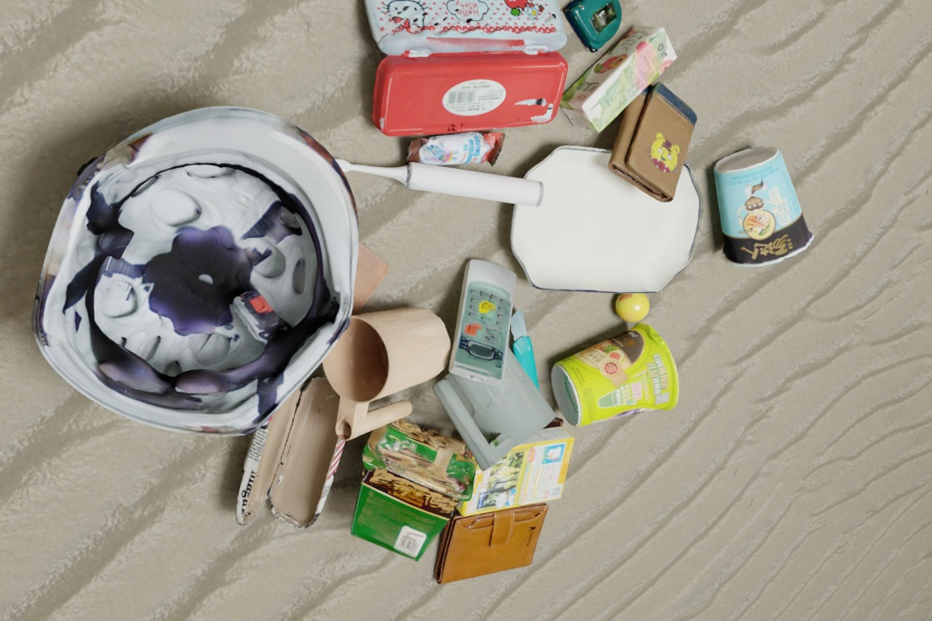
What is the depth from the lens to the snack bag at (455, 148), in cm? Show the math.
Opposite edges: (408, 147), (502, 147)
Physical size parallel to the image plane ~ 9.3 cm
Size in pixels = 502 - 408 = 94 px
Focal length ~ 800 px
Depth = focal length * physical size / size in pixels = 800 * 9.3 / 94 = 79.1 cm
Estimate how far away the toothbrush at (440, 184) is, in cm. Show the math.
Opposite edges: (339, 165), (543, 194)
Physical size parallel to the image plane ~ 20.2 cm
Size in pixels = sqrt((543 - 339)**2 + (194 - 165)**2) = 206 px
Depth = focal length * physical size / size in pixels = 800 * 20.2 / 206 = 78.4 cm
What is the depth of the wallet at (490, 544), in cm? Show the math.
Opposite edges: (437, 581), (547, 506)
Physical size parallel to the image plane ~ 16.4 cm
Size in pixels = sqrt((547 - 437)**2 + (581 - 506)**2) = 133 px
Depth = focal length * physical size / size in pixels = 800 * 16.4 / 133 = 98.6 cm
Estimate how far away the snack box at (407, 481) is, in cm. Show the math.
Opposite edges: (434, 429), (386, 548)
Physical size parallel to the image plane ~ 13.6 cm
Size in pixels = sqrt((434 - 386)**2 + (548 - 429)**2) = 128 px
Depth = focal length * physical size / size in pixels = 800 * 13.6 / 128 = 85.0 cm
